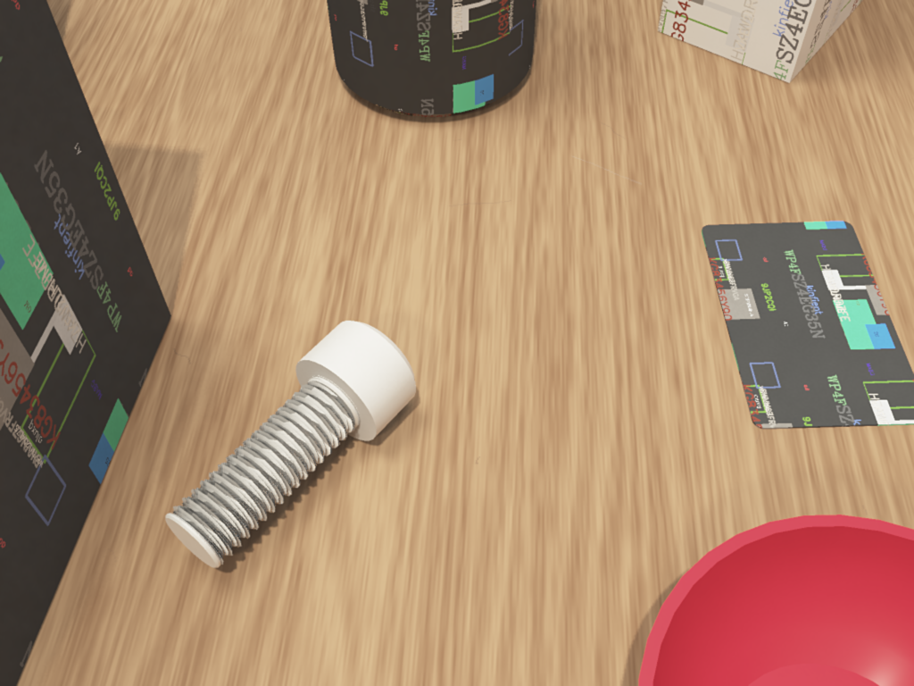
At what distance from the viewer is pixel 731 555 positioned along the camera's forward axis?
0.214m

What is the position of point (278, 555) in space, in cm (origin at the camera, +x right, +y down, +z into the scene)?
(-4.9, 5.8, 25.5)

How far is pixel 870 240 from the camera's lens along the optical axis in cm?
32.6

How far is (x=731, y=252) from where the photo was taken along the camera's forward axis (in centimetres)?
32.3

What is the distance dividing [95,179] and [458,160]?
14.7cm

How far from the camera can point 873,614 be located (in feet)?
0.749

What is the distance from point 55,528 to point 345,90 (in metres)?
0.214

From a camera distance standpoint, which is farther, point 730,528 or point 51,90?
point 730,528

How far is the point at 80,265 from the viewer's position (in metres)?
0.245

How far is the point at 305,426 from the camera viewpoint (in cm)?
25.3

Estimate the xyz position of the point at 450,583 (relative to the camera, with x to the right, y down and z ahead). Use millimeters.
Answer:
(-2, 65, 249)

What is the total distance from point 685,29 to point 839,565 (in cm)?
25.3

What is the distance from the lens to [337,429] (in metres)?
0.260

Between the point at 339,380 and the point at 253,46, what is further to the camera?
the point at 253,46

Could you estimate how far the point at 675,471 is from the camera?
0.270 metres

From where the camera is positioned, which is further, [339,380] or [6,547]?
[339,380]

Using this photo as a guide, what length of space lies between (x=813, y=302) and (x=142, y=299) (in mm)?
216
